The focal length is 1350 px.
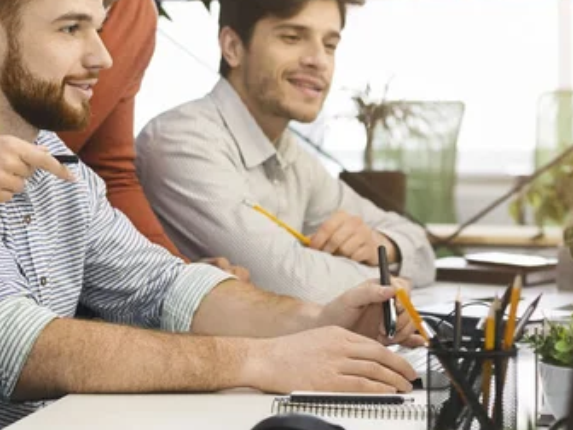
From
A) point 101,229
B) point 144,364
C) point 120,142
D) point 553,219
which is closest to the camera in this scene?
point 144,364

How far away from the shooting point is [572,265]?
2.65m

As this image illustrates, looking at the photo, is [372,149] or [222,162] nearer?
[222,162]

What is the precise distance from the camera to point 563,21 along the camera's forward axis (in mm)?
3027

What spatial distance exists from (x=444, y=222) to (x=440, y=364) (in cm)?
205

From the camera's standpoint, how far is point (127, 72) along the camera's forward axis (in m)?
2.61

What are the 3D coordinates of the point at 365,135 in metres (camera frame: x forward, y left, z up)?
(3.34, -0.20, 0.20)

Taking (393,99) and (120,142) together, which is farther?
(393,99)

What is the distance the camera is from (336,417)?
147 centimetres

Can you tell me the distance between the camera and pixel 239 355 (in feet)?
5.29

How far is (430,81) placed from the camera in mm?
3500

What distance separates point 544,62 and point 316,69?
93 cm

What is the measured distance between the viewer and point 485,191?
11.2 feet

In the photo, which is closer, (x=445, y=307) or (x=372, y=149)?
(x=445, y=307)

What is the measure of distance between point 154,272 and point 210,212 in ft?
1.84

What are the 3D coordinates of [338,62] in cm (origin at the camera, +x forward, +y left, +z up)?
(344, -13, 39)

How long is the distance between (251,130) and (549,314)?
85 cm

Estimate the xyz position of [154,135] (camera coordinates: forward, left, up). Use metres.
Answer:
(2.69, 0.27, 0.16)

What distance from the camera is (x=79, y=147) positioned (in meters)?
2.49

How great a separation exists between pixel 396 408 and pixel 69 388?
0.39 metres

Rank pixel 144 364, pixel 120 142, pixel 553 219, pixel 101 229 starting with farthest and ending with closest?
pixel 553 219 > pixel 120 142 > pixel 101 229 > pixel 144 364

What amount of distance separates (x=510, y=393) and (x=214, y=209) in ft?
4.41

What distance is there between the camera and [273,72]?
283cm
